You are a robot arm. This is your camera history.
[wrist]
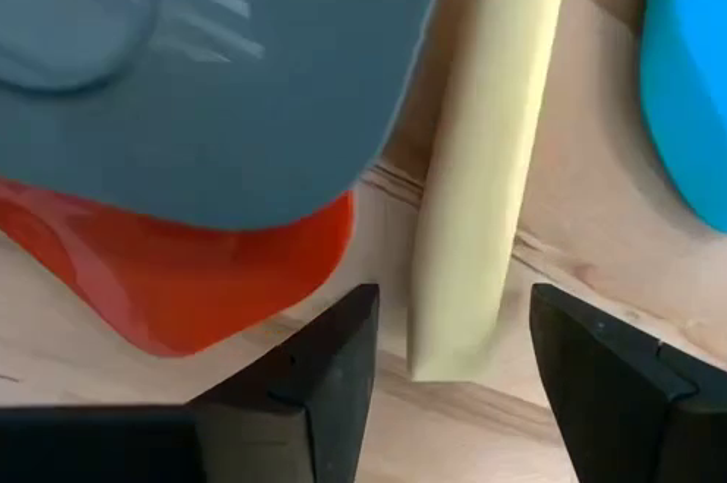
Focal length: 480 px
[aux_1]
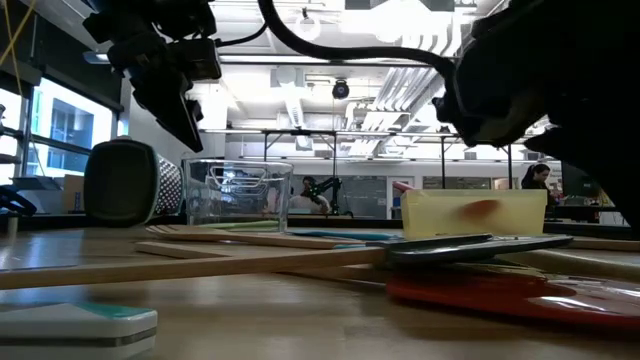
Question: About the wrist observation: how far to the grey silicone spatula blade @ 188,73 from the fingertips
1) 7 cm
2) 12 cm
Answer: 1) 7 cm

